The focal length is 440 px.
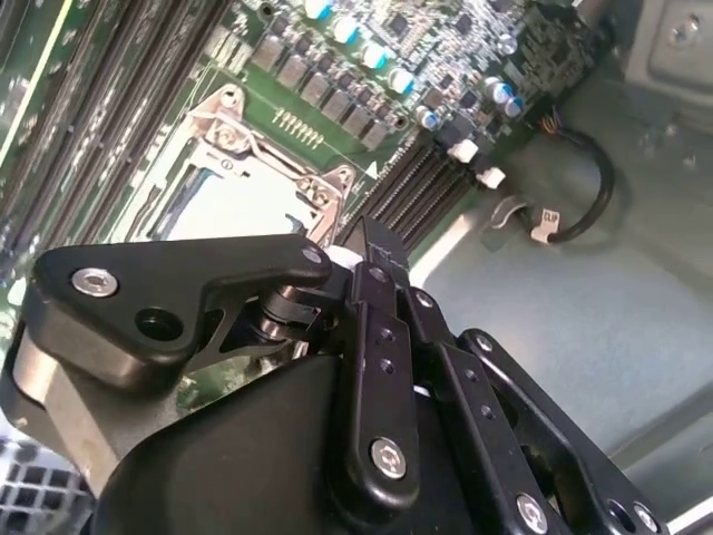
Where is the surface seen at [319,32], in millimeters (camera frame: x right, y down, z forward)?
(-13, -84, 158)

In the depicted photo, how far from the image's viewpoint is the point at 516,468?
0.074m

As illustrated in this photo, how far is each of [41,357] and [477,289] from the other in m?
0.166

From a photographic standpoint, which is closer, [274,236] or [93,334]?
[93,334]

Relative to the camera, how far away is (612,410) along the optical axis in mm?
135

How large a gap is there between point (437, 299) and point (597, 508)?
13.8 centimetres

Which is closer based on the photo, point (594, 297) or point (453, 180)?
point (594, 297)

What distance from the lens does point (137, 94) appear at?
0.154 m

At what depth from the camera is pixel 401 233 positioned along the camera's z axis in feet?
0.711

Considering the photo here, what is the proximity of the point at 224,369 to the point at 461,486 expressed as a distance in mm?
189

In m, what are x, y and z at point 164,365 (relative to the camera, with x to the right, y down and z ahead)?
(-0.028, 0.015, 0.065)

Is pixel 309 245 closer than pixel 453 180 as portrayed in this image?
Yes

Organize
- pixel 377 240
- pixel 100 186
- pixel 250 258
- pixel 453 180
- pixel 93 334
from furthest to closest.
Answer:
pixel 453 180, pixel 100 186, pixel 377 240, pixel 250 258, pixel 93 334

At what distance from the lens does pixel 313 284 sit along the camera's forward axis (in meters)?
0.108

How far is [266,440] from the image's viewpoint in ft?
0.214

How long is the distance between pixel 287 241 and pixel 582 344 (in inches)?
4.27

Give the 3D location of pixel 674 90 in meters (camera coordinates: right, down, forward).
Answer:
(0.094, -0.052, 0.129)

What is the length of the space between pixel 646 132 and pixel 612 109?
0.070 feet

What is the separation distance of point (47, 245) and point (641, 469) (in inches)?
8.70

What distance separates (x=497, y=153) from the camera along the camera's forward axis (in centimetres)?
20.3

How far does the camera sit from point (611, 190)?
6.08 inches

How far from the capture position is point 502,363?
0.365 feet

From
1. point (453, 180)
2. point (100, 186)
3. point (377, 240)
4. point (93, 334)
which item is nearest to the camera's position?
point (93, 334)
